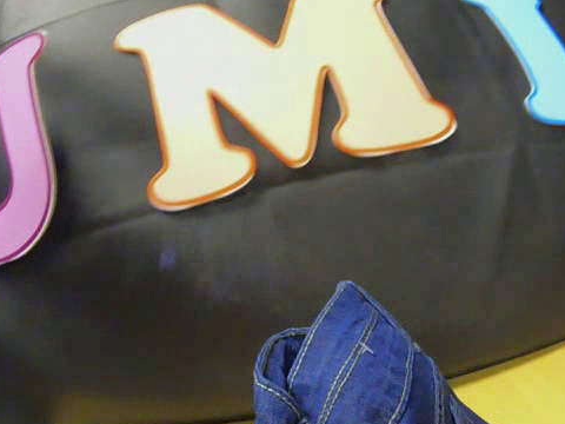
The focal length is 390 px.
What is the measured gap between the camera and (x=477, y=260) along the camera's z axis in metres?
0.450

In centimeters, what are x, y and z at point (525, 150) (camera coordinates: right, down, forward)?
(32.6, -11.3, 43.3)

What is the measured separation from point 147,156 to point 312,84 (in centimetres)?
21.4

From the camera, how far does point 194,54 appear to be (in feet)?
1.369

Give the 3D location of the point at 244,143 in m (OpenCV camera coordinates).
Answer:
(-0.044, -0.092, 0.429)

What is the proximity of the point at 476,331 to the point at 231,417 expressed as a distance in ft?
1.302

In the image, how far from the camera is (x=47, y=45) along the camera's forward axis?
0.398 meters

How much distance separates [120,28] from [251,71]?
190 millimetres

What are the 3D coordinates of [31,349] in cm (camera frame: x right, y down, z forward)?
(-40.3, 22.2, 46.0)

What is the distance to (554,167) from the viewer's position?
0.436 m

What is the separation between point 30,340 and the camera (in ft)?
1.496

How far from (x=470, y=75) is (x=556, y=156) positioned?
0.178m

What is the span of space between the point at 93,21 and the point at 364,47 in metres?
0.351

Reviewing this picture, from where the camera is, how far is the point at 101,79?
1.332 ft

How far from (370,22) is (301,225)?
12.45 inches

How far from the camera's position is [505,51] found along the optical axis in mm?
429

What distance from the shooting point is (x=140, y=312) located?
454 millimetres

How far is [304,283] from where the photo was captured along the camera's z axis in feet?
1.484
